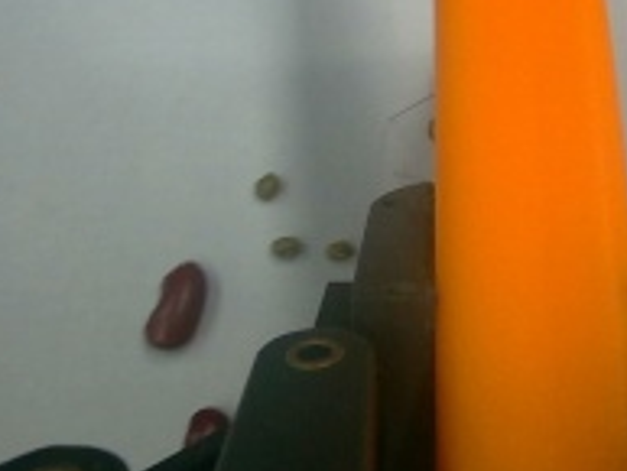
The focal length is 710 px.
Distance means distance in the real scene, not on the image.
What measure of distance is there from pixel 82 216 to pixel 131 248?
0.01 m

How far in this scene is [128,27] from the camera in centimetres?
16.1

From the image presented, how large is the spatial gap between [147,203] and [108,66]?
32mm

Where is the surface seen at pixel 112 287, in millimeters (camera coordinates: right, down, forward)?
(-36, 10, 142)

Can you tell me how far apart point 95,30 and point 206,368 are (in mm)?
76

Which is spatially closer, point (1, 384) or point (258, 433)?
point (258, 433)

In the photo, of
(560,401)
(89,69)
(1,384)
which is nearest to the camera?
(560,401)

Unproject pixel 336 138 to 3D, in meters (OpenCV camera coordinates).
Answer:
(0.006, -0.021, 0.154)

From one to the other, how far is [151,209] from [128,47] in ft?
0.12

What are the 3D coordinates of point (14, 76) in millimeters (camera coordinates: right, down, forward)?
(-58, -32, 156)

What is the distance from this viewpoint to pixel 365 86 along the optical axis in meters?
0.16

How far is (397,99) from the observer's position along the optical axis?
0.516ft

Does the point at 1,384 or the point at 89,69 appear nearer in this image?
the point at 1,384

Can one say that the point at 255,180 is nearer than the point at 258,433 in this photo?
No

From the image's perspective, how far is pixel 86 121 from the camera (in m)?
0.15

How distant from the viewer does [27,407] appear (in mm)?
134

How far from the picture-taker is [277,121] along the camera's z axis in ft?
0.51

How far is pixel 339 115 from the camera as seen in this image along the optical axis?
0.510 feet

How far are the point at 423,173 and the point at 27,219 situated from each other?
77mm

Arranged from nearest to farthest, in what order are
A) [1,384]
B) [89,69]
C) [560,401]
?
[560,401], [1,384], [89,69]

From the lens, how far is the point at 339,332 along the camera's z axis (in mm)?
76

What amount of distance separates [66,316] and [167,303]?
0.02 metres

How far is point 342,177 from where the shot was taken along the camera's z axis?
15.0cm
